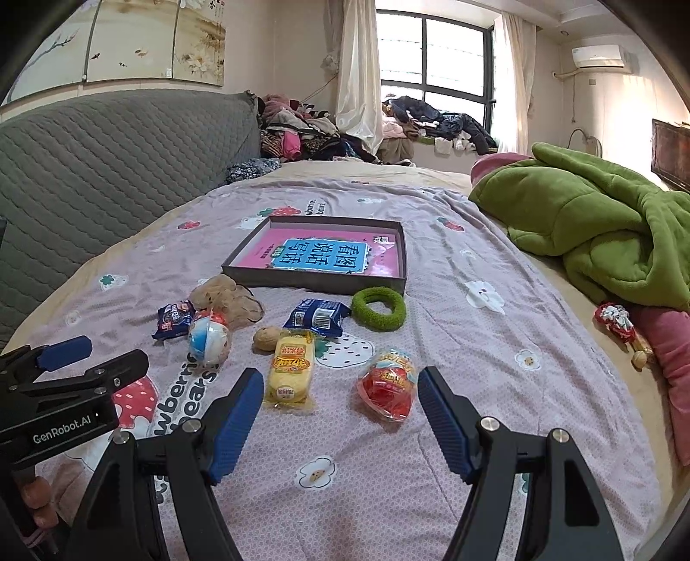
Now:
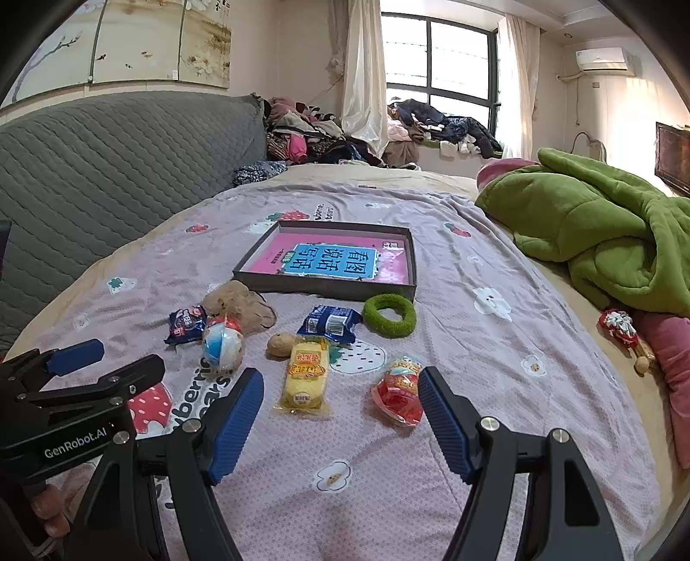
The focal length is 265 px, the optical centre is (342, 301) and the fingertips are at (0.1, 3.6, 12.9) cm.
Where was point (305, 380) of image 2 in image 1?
[289, 374]
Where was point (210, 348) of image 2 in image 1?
[195, 342]
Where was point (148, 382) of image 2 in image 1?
[133, 375]
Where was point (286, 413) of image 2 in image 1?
[269, 407]
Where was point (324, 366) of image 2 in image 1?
[309, 360]
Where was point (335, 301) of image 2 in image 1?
[323, 295]
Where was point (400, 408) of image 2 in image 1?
[386, 403]
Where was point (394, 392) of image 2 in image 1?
[380, 386]
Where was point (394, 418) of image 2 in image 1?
[380, 413]
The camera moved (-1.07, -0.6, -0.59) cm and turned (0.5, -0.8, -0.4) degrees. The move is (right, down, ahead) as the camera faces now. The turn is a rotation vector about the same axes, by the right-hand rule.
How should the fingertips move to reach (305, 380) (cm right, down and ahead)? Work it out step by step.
In image 1: (289, 374)
Lens distortion: small
Corrected for the turn = (289, 374) rotated by (-0.5, 0.8, 0.4) degrees = (292, 376)
Disparity in x = 292 - 305 = -13 px
Pixels from centre = 292 - 342 = -50 px
Depth = (focal length * move right - pixels from centre * move ahead) / disparity = (265 * (-1.07) - (-50) * (-0.59)) / (-13) = (-283.55 - 29.5) / (-13) = -313.05 / (-13) = 24.1 cm
Right of the camera ~ -3.5 cm
Down from the camera ~ 7.5 cm
Offset = (right, down, depth) - fingertips = (-3.5, 7.5, 24.1) - (0.1, 3.6, 12.9) = (-3.6, 3.9, 11.2) cm
Between the fingers? no
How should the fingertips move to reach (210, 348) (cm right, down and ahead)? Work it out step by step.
In image 1: (195, 342)
Lens distortion: too large to triangulate
Estimated depth ~ 25.2 cm
Right of the camera ~ -14.0 cm
Down from the camera ~ 5.0 cm
Offset = (right, down, depth) - fingertips = (-14.0, 5.0, 25.2) - (0.1, 3.6, 12.9) = (-14.1, 1.4, 12.3) cm
Between the fingers? no
